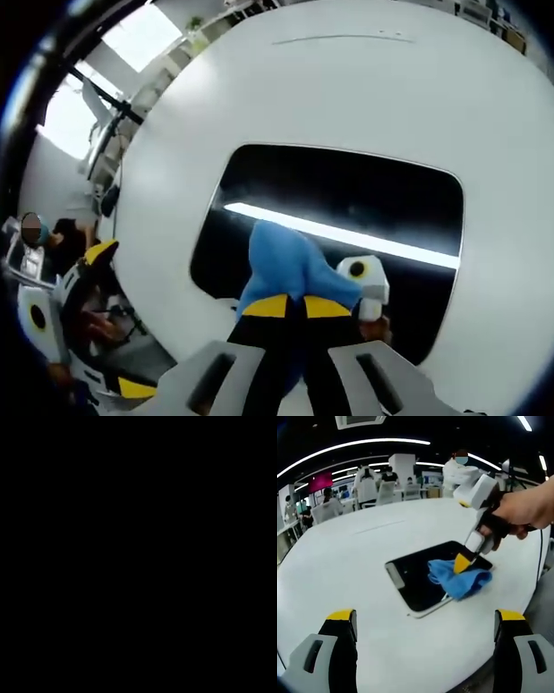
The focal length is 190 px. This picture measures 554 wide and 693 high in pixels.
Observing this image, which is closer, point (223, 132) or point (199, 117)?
point (223, 132)

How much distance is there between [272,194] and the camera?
6.49 inches

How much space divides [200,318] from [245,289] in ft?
0.298

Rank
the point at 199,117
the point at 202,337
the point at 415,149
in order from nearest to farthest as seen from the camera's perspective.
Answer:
the point at 415,149, the point at 202,337, the point at 199,117

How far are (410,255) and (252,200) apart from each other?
139 mm

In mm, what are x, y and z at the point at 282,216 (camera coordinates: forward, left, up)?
(154, -4, -7)

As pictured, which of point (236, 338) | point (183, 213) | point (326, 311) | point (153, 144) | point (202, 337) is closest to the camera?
point (236, 338)

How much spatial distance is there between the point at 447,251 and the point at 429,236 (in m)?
0.021

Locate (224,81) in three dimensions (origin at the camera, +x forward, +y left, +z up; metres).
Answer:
(0.304, 0.108, 0.250)

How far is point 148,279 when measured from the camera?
0.214 meters

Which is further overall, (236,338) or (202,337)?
(202,337)

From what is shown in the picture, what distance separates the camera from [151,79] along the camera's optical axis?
283.2 cm

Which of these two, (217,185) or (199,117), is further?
(199,117)

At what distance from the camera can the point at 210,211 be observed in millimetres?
190

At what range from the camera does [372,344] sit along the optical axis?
0.053 meters

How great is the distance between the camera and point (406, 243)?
10.8 centimetres

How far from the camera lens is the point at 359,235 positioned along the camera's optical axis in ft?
0.410

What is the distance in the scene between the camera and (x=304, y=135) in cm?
17.8

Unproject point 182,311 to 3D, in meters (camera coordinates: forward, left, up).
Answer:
(0.173, 0.110, -0.118)

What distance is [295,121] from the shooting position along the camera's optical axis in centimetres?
19.0

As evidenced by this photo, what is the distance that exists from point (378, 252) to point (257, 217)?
0.102 m

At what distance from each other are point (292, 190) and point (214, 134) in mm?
161

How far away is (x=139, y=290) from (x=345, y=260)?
0.297m
